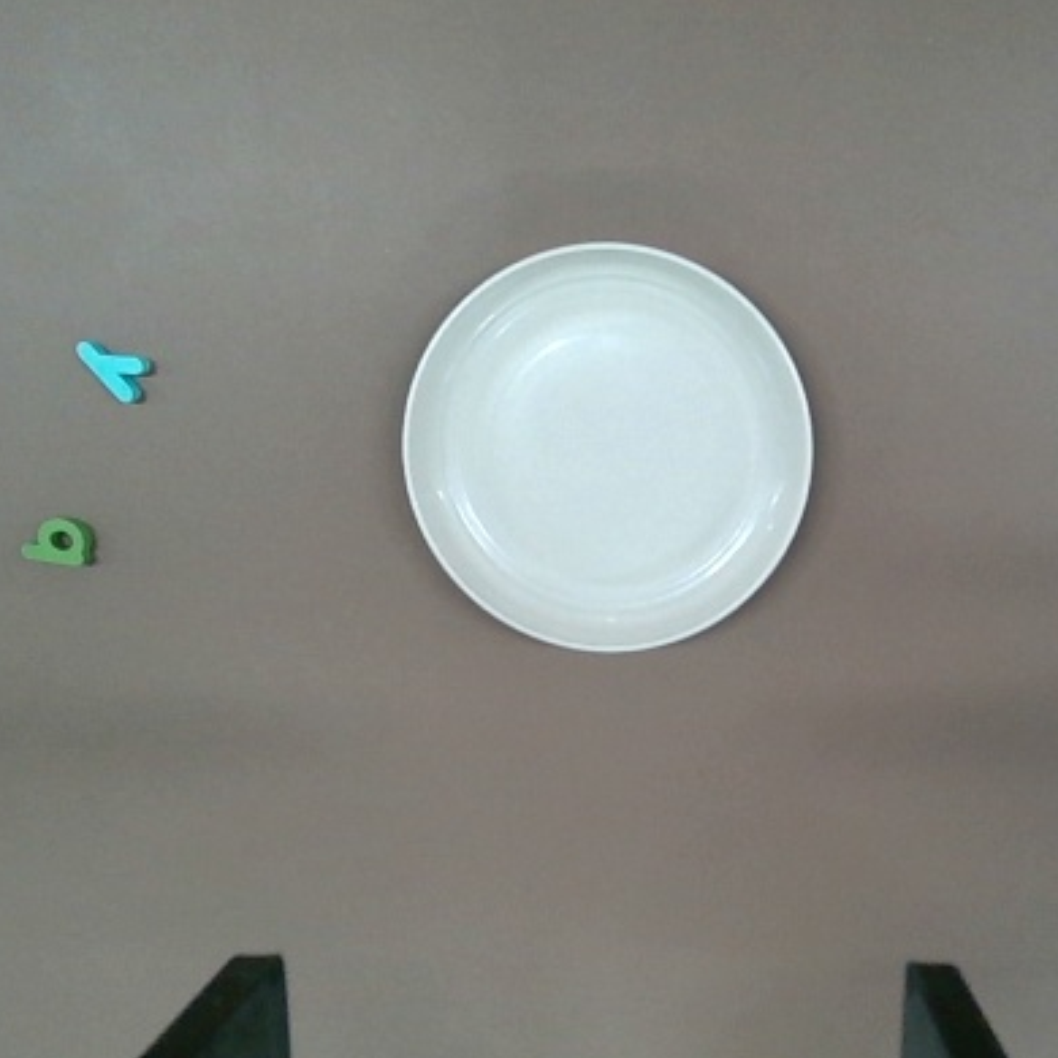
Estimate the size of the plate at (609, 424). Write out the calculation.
Real size ≈ 19.8 cm
Edge pixels: (405, 447), (812, 447)
Size in pixels = 812 - 405 = 407 px
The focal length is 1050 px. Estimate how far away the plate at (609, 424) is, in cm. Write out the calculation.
Distance = focal length × real size / size in pixels = 1050 × 19.8 / 407 = 51.1 cm
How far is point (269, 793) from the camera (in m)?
0.58
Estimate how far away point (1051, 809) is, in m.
0.58
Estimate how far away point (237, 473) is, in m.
0.54
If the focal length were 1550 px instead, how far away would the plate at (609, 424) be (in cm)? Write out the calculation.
Distance = focal length × real size / size in pixels = 1550 × 19.8 / 407 = 75.4 cm
